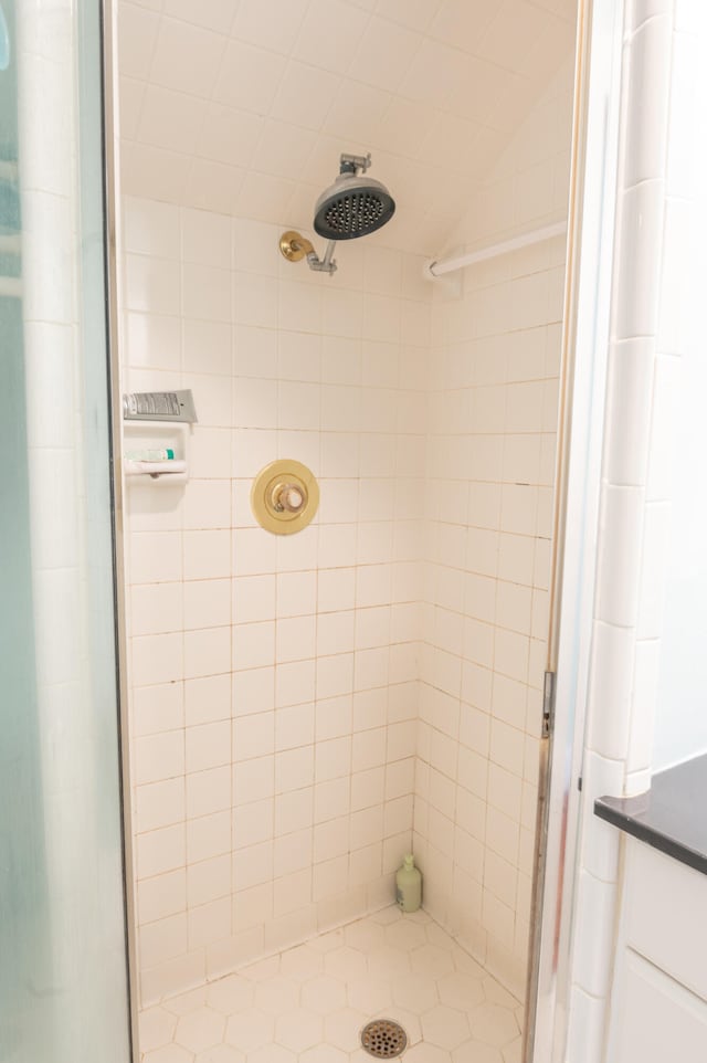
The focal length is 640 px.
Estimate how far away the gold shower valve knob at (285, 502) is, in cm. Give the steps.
Edges: (285, 459), (285, 536)
True span ≈ 20.9 cm
Span in the image = 536 − 459 = 77 px
Distance from the camera = focal length × true span ÷ span in the image = 640 × 20.9 ÷ 77 = 173.7 cm
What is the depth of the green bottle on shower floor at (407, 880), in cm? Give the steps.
Edges: (409, 854), (408, 913)
True span ≈ 18.5 cm
Span in the image = √((409 − 408)² + (913 − 854)²) = 59 px
Distance from the camera = focal length × true span ÷ span in the image = 640 × 18.5 ÷ 59 = 200.7 cm
